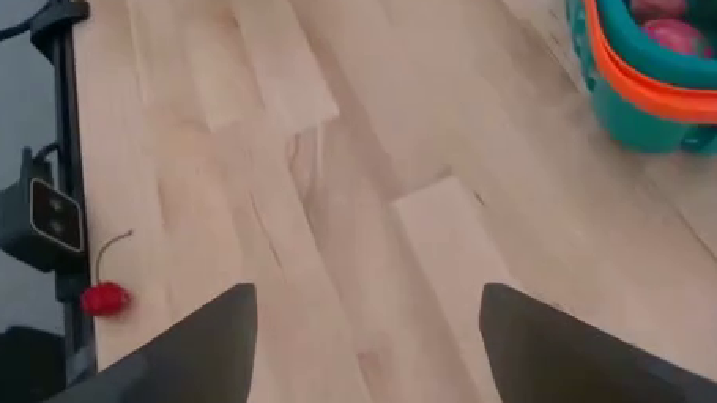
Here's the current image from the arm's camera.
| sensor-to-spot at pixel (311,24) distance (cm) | 40 |
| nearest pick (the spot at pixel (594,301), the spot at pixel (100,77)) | spot at pixel (594,301) |
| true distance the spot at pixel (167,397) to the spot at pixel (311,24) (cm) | 38 |
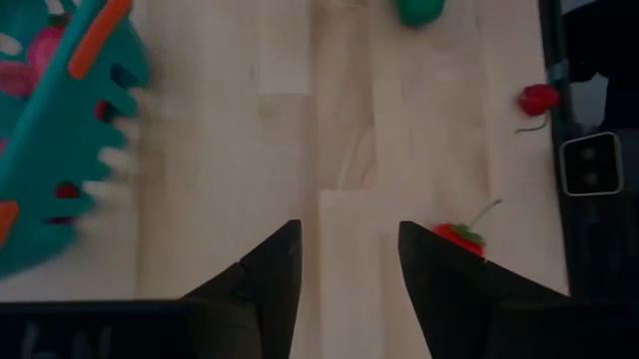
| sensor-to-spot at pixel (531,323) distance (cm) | 5 |
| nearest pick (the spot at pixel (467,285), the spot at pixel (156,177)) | spot at pixel (467,285) |
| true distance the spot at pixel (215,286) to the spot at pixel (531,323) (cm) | 5 |
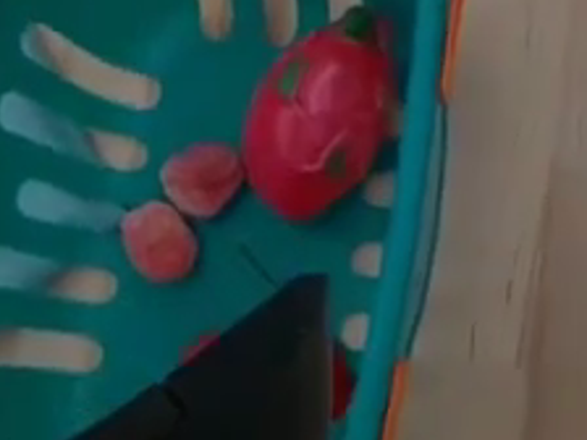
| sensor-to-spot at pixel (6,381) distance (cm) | 31 |
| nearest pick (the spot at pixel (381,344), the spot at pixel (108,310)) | spot at pixel (381,344) |
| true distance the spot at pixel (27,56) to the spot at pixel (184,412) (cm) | 26 |
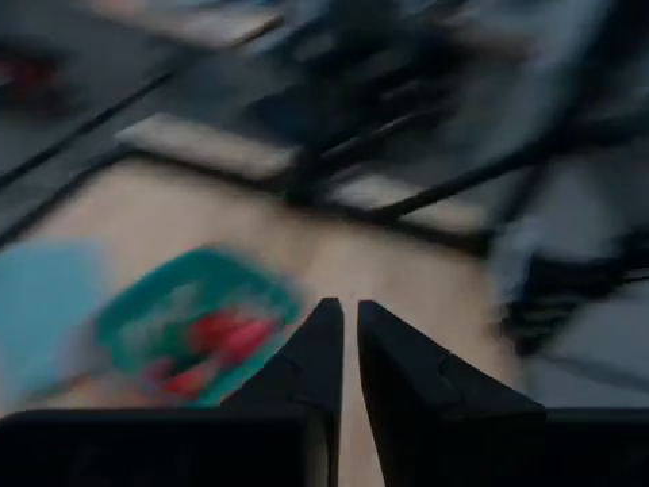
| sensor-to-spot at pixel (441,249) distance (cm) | 83 |
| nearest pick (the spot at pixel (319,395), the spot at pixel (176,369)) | spot at pixel (319,395) |
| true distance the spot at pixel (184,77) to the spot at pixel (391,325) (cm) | 339 |
